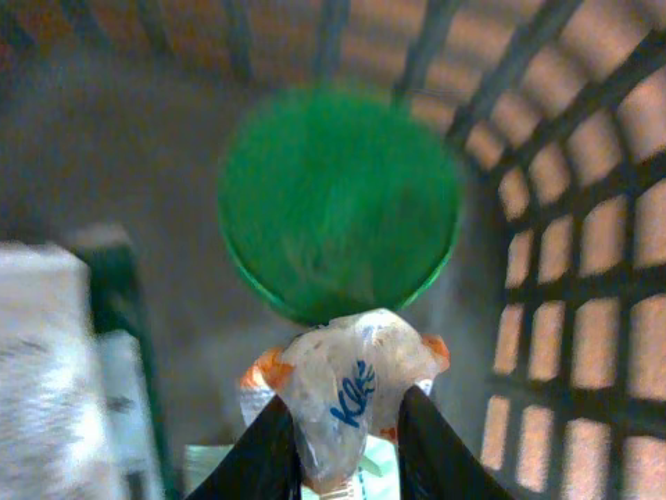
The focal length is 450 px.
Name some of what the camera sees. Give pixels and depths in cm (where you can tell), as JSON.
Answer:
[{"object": "crinkly plastic packet", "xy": [351, 374], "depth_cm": 9.4}, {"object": "round green lid", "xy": [339, 209]}]

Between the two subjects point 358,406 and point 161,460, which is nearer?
point 358,406

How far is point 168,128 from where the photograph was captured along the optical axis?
7.77 inches

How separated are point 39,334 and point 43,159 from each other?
0.252ft

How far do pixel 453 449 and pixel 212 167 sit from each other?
160 millimetres

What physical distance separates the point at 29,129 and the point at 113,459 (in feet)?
0.45

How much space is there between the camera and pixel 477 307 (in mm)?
186

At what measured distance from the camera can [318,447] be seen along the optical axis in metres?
0.09

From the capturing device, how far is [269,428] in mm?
75

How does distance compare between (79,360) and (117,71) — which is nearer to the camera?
(79,360)

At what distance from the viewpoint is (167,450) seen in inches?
6.65

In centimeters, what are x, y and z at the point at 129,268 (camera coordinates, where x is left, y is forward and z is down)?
(8.1, 18.4, 0.8)

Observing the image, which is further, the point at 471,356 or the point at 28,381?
the point at 471,356

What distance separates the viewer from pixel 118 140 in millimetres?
194

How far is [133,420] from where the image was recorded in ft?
0.55

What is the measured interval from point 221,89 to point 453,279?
132 mm

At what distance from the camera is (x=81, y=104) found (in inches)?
7.69

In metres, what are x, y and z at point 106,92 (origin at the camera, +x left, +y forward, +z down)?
(0.098, 0.197, -0.068)
